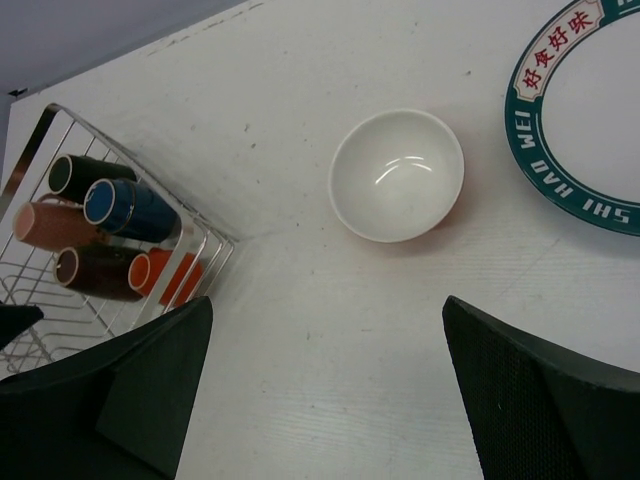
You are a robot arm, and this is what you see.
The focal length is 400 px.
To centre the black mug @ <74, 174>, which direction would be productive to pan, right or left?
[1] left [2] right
1
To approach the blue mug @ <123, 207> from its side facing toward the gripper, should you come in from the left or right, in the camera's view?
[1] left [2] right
2
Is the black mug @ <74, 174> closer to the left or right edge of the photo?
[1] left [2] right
1
